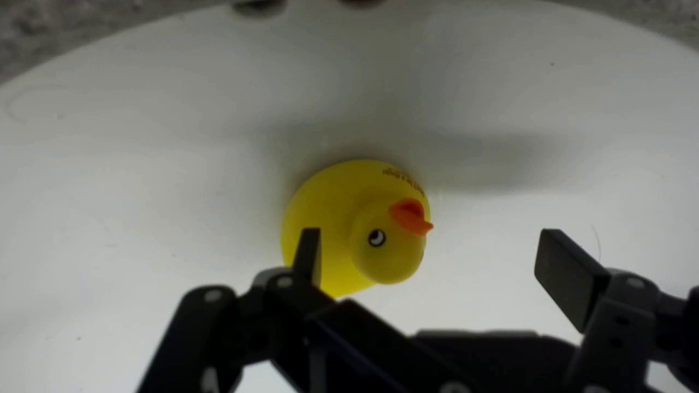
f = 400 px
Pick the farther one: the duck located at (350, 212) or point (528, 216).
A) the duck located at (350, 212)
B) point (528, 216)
B) point (528, 216)
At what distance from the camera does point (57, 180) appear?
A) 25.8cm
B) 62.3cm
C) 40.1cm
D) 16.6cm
D) 16.6cm
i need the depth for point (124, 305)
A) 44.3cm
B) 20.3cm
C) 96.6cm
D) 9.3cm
B) 20.3cm
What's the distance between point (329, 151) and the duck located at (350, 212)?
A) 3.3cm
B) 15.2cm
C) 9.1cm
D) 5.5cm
A) 3.3cm
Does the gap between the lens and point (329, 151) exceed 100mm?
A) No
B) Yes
B) Yes
